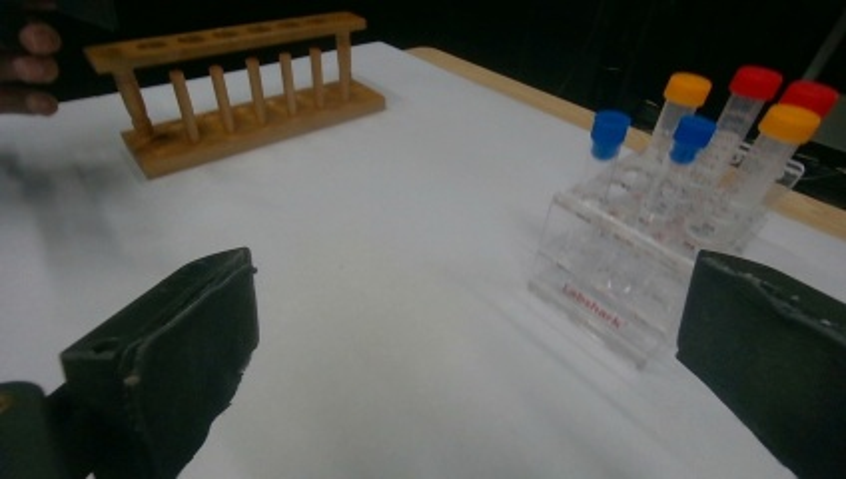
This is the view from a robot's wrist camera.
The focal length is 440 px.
(1) If both were equally far from the lens, would the wooden rack near (172, 144) block more of the view behind it than the orange cap near (685, 92)?
Solution: Yes
(2) After turning this image 90 degrees to the left, is the wooden rack near (172, 144) in the top or bottom half?
Solution: Bottom
